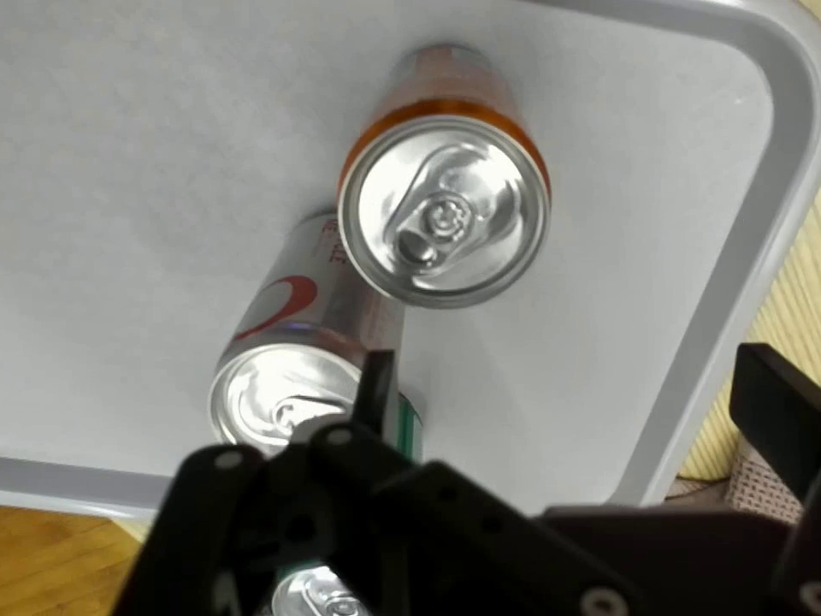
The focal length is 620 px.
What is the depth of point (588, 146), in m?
0.254
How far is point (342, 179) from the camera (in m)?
0.160
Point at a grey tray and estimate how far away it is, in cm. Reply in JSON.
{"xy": [124, 133], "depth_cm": 25.0}
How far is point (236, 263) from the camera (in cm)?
27.9
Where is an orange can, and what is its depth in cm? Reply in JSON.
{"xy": [444, 176], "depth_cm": 15.8}
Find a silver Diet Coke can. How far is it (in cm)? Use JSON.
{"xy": [318, 319], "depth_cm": 18.4}
